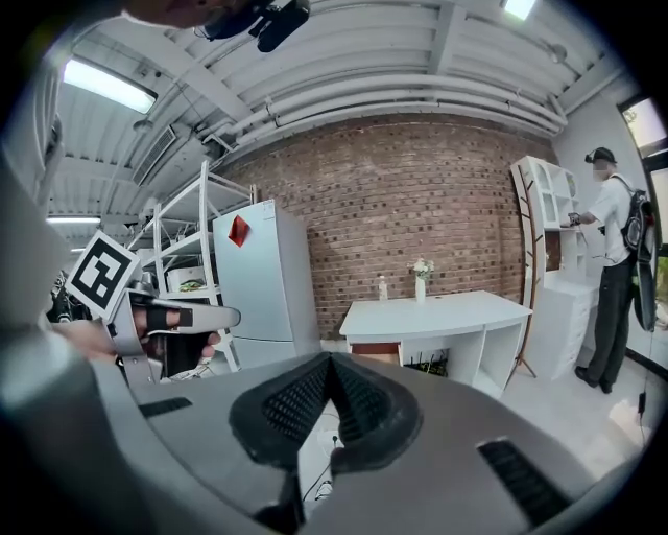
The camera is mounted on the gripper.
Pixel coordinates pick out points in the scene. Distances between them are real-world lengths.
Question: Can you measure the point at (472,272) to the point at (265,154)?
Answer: The point at (472,272) and the point at (265,154) sit about 240.1 cm from each other.

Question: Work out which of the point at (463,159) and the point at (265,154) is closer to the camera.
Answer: From the camera's viewpoint, the closer of the point at (463,159) and the point at (265,154) is the point at (463,159).

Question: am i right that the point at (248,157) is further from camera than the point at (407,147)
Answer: Yes

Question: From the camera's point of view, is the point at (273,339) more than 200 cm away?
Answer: No

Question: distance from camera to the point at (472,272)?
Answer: The point at (472,272) sits 114.7 cm from the camera.

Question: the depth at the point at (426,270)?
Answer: The depth of the point at (426,270) is 104.8 cm.

